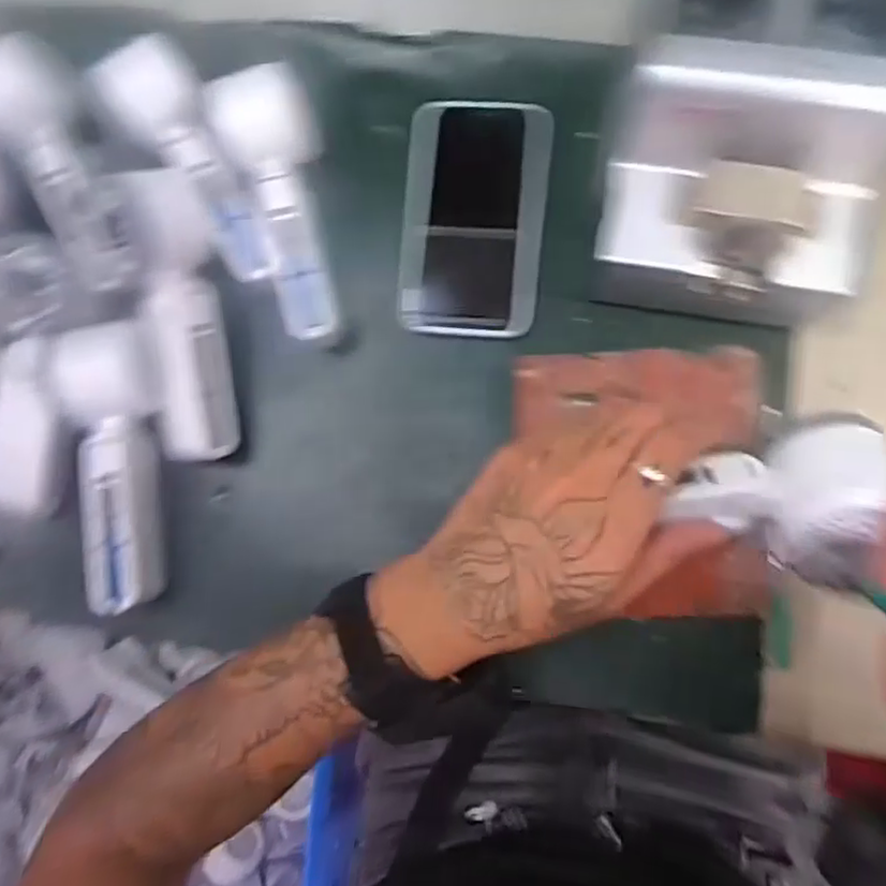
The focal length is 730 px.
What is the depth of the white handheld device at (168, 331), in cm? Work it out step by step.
Edge pixels: (155, 168), (211, 461)
True size ≈ 17.4 cm
Size in pixels = √((211 − 155)² + (461 − 168)²) = 298 px
Depth = focal length × true size ÷ size in pixels = 730 × 17.4 ÷ 298 = 42.6 cm
